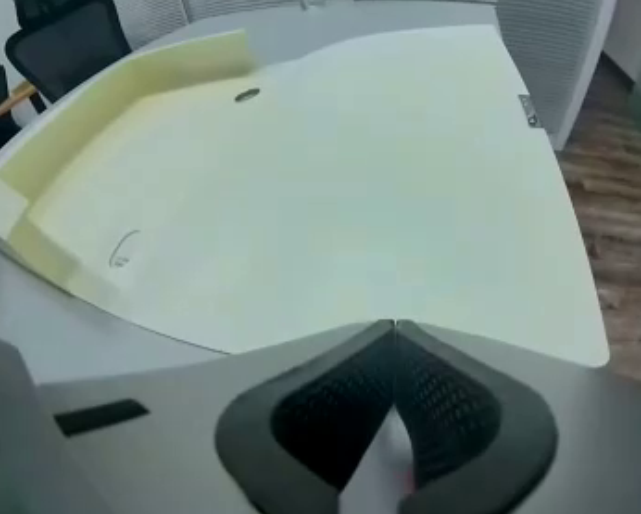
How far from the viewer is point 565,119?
86.6cm

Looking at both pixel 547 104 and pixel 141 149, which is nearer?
pixel 141 149

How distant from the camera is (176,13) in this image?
4.160 ft

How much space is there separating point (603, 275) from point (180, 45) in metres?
1.300

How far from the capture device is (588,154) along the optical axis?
919mm

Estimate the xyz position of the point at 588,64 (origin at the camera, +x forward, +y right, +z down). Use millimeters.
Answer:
(622, 1083, -764)

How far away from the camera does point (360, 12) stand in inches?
17.92

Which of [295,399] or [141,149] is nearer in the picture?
[295,399]

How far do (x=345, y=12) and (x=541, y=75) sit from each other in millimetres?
990

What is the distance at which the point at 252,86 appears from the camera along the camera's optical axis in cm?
28.6

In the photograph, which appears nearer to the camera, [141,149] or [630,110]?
[141,149]

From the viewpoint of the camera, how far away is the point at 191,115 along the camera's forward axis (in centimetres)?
27.3

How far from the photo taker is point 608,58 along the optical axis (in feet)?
3.827

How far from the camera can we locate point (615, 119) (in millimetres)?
964

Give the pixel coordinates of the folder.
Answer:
(343, 188)

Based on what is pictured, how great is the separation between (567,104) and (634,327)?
3.341 feet

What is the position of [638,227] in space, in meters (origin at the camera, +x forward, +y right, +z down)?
(0.695, 1.297, -0.037)

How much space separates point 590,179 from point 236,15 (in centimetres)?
158.6
